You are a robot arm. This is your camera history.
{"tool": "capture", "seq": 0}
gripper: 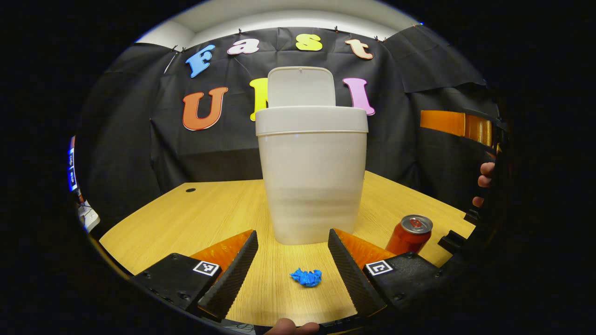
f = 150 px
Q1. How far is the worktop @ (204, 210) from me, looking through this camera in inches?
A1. About 15.6 inches.

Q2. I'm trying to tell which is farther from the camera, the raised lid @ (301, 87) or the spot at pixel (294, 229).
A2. The raised lid @ (301, 87).

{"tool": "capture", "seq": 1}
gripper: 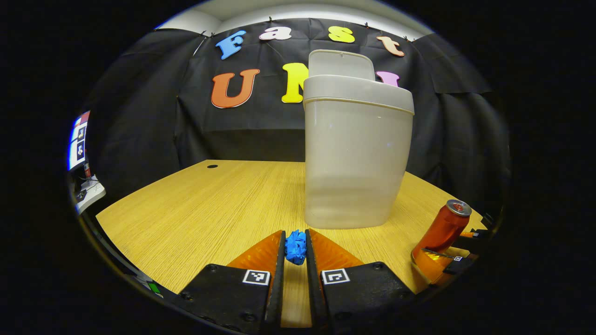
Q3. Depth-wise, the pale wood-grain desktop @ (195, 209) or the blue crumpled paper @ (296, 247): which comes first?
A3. The blue crumpled paper.

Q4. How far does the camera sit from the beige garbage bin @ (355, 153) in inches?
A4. About 7.9 inches.

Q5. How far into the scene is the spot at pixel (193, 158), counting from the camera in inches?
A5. About 29.5 inches.

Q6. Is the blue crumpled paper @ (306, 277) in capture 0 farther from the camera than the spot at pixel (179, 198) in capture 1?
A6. Nope.

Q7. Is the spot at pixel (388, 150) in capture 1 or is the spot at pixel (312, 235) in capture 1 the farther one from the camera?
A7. The spot at pixel (388, 150) in capture 1.

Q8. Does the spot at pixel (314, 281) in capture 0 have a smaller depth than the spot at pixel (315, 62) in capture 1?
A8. Yep.

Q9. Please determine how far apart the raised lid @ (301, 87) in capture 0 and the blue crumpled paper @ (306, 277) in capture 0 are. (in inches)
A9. About 18.7 inches.

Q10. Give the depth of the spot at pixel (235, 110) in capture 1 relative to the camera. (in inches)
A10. About 26.8 inches.

